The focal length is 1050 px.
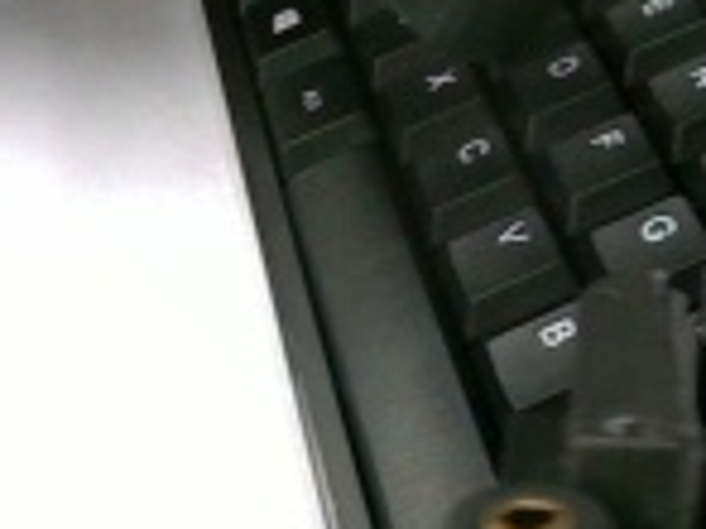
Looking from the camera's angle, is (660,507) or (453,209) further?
(453,209)

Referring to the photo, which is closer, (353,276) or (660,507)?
(660,507)

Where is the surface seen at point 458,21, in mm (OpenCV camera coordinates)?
(15, -33, 144)

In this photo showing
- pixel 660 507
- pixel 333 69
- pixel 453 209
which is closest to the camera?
pixel 660 507

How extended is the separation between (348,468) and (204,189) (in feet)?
0.263

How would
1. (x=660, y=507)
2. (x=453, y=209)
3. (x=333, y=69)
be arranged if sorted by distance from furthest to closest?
(x=333, y=69), (x=453, y=209), (x=660, y=507)

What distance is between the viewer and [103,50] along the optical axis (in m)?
0.244

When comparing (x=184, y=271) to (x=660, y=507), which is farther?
(x=184, y=271)

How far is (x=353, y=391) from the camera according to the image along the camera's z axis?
147 millimetres

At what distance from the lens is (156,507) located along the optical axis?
0.168 m

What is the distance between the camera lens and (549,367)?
0.135 m

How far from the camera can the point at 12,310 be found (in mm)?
205

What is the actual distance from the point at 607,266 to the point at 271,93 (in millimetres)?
76

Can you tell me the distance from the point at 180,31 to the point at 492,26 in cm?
11.1

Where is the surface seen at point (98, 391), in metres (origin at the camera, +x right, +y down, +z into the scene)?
(-0.041, 0.021, 0.185)

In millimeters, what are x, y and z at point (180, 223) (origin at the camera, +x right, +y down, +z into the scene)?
(-30, -7, 203)

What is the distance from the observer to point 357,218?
16.6cm

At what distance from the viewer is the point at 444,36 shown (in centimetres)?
14.7

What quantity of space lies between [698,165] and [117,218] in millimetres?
113

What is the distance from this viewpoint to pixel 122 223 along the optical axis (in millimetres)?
208

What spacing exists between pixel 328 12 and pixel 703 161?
0.083 meters

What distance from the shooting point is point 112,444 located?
17.8 cm

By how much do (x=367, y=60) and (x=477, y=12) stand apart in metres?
0.048
